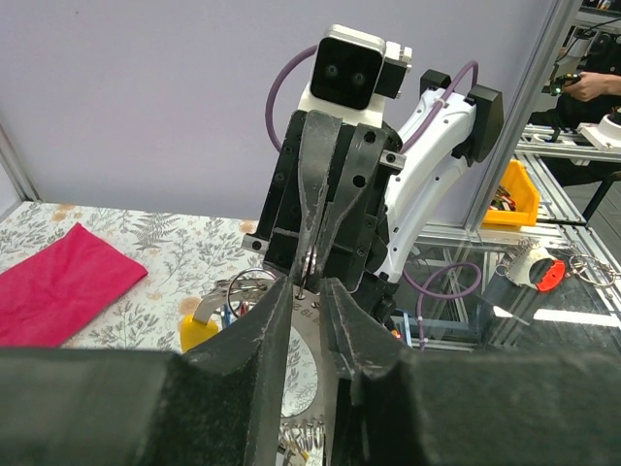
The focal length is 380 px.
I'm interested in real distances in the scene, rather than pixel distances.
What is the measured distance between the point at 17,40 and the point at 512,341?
1012 mm

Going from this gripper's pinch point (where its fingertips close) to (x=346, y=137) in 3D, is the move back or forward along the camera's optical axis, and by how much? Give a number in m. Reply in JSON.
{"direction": "forward", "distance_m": 0.078}

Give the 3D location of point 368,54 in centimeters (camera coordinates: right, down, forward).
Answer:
(3.4, -11.2, 22.9)

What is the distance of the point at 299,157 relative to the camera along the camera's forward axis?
0.21 metres

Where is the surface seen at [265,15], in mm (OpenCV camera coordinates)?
(-78, -366, 615)

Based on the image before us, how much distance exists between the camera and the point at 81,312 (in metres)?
0.61

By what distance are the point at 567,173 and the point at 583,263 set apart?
0.59 meters

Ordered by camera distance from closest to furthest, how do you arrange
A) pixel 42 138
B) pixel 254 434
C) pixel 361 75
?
pixel 254 434
pixel 361 75
pixel 42 138

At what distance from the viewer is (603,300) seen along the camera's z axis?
71.1 centimetres

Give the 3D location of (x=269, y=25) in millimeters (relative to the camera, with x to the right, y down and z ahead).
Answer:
(-73, -353, 624)

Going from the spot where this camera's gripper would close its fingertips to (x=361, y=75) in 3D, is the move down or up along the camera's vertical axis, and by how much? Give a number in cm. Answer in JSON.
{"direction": "up", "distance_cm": 12.2}

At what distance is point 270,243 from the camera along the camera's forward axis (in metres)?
0.22

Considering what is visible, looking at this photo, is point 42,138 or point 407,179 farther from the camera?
point 42,138

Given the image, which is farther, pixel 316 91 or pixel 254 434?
pixel 316 91

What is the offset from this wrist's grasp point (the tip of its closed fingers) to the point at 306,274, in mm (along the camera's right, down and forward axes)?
(1, -4, 7)

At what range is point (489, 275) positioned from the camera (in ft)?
2.45

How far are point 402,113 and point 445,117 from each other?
0.979 feet

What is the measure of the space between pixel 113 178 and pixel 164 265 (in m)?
0.28

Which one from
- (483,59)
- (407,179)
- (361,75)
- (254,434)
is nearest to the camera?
(254,434)

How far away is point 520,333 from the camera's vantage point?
2.112 feet

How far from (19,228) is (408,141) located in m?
0.81

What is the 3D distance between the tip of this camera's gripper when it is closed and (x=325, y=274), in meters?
0.08

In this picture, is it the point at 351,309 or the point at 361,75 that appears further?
the point at 361,75

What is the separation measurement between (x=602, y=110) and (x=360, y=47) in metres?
1.36

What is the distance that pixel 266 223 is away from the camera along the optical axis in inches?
9.63

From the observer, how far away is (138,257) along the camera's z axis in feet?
2.39

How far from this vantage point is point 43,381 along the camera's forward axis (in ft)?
0.10
